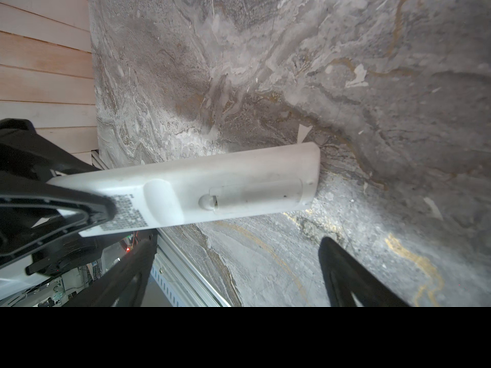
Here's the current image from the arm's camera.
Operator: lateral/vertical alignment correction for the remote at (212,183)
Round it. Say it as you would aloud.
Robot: One centimetre left, two centimetres up
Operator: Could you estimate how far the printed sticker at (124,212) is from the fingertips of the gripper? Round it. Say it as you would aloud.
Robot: Eight centimetres
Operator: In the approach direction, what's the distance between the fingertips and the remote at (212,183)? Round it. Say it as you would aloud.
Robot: Three centimetres
